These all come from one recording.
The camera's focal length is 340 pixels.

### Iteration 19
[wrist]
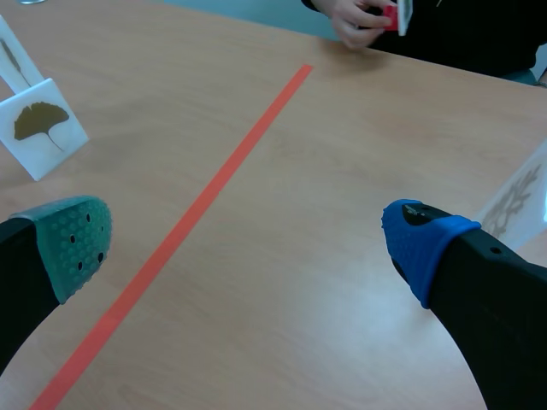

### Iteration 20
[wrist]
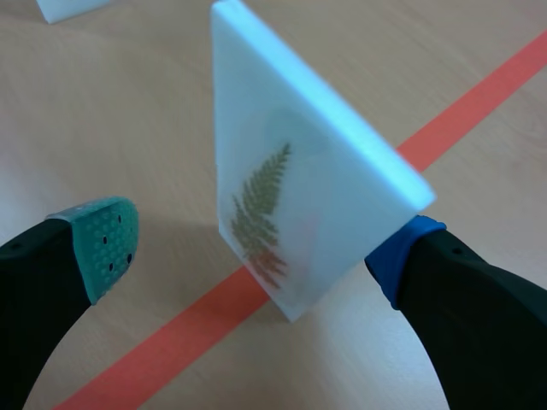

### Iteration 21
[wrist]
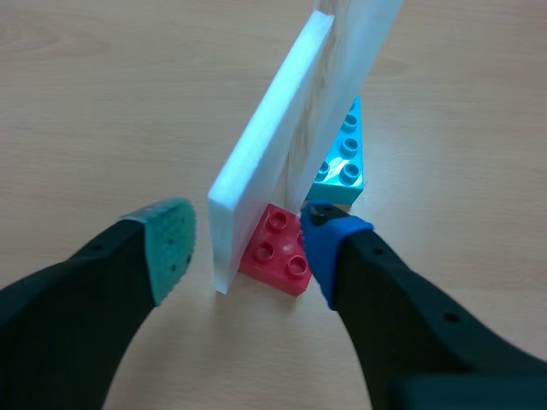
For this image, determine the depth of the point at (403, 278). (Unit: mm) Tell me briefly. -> Approximately 64 mm.
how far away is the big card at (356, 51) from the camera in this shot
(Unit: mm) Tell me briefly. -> The camera is 80 mm from the big card at (356, 51).
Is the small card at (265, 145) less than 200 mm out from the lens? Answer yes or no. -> yes
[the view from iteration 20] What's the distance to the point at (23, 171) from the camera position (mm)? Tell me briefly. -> Roughly 171 mm.
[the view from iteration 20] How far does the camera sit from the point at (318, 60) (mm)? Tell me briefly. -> Depth: 226 mm.
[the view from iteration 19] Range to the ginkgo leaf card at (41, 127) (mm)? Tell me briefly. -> Depth: 408 mm.
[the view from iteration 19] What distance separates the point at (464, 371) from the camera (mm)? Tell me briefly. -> Approximately 297 mm.
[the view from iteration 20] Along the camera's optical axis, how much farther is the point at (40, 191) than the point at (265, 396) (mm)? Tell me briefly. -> Just about 29 mm.
